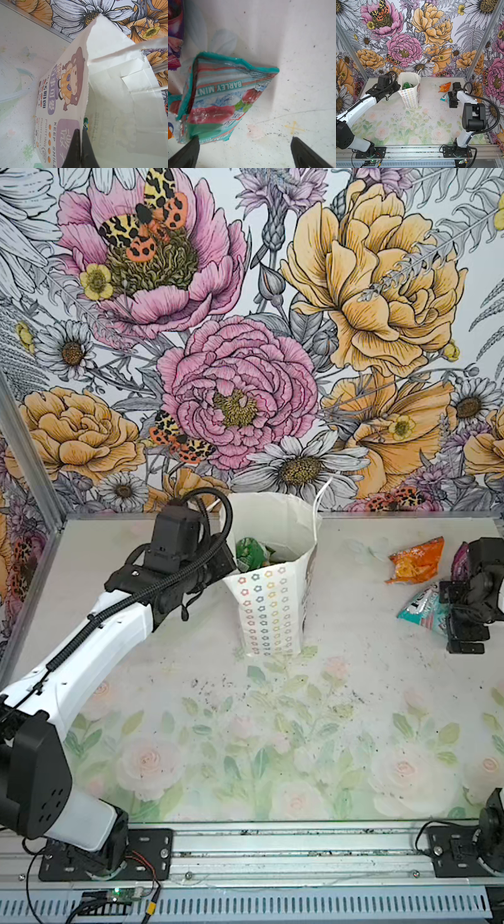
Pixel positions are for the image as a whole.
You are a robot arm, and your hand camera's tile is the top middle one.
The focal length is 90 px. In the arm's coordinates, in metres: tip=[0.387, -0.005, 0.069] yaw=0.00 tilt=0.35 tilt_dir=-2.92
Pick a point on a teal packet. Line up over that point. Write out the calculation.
Teal packet: at (224, 99)
Spot straight below the gripper: (256, 105)
Gap right in the picture ~ -0.020 m
Gap up in the picture ~ 0.042 m
Picture right, in the arm's axes = (cos(yaw), sin(yaw)) = (cos(0.00), sin(0.00)) = (1.000, 0.000)
Picture up, in the arm's axes = (-sin(yaw), cos(yaw)) = (0.000, 1.000)
Move = gap right * picture right + gap up * picture up = -0.020 * (1.000, 0.000) + 0.042 * (0.000, 1.000) = (-0.020, 0.042) m
New position = tip + move = (0.387, -0.005) + (-0.020, 0.042) = (0.367, 0.037) m
Length of the move = sqrt((-0.020)**2 + 0.042**2) = 0.047 m
Lined up already (within 0.02 m)? 0.047 >= 0.02, so no
